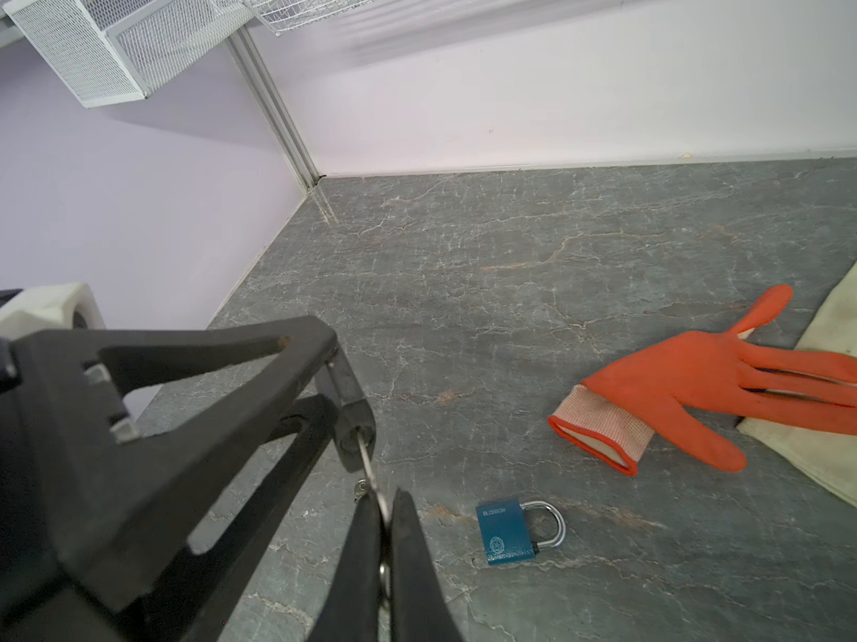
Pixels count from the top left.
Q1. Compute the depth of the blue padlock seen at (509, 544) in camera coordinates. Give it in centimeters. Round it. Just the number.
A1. 27

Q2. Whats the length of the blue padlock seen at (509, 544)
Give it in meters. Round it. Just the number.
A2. 0.06

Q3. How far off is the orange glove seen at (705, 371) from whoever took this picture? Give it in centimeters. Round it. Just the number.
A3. 27

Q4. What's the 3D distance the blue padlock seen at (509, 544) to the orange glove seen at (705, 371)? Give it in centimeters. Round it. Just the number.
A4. 19

